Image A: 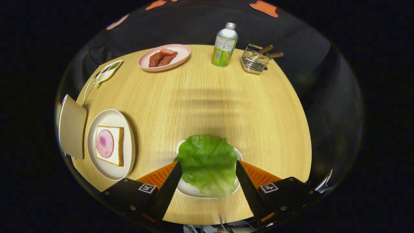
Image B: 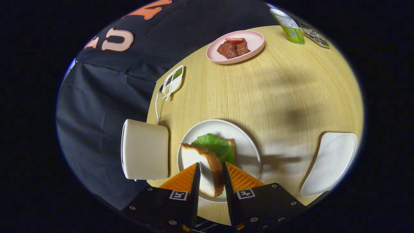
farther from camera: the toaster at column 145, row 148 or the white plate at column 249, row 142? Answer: the toaster
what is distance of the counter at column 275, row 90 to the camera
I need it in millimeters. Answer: roughly 170 mm
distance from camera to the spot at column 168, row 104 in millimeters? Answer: roughly 420 mm
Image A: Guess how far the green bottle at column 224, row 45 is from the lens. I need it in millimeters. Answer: roughly 225 mm
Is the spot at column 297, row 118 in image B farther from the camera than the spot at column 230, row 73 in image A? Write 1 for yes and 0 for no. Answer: 0
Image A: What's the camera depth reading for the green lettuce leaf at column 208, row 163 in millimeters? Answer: roughly 180 mm
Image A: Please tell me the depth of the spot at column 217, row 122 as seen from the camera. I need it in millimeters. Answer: roughly 237 mm
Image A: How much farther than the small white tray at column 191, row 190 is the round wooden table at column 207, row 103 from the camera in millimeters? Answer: roughly 90 mm
